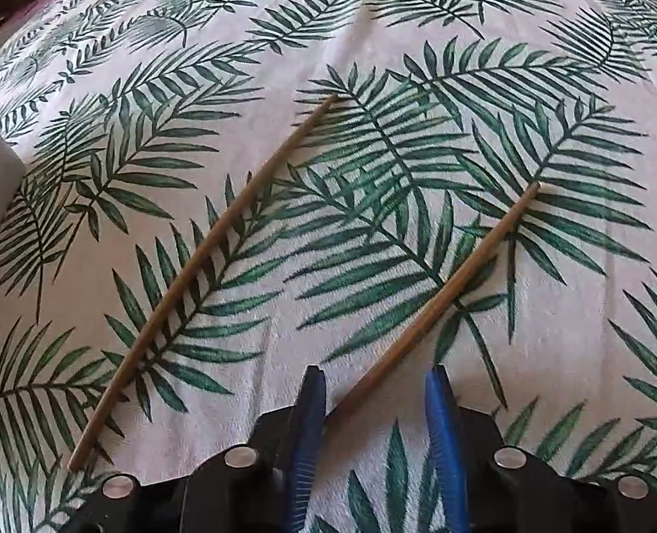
depth of the surface at (x=264, y=52): 0.23 meters
the surface at (x=226, y=315) z distance from camera: 0.15 meters
measured depth of the surface at (x=209, y=282): 0.16 meters
the surface at (x=296, y=207) depth (from camera): 0.17 meters
point-to-point distance the surface at (x=306, y=177)–the surface at (x=51, y=479): 0.17 meters
the surface at (x=296, y=207) to the surface at (x=264, y=52) straight line: 0.13 meters
the surface at (x=306, y=177) vs the surface at (x=396, y=433) nearer camera: the surface at (x=396, y=433)
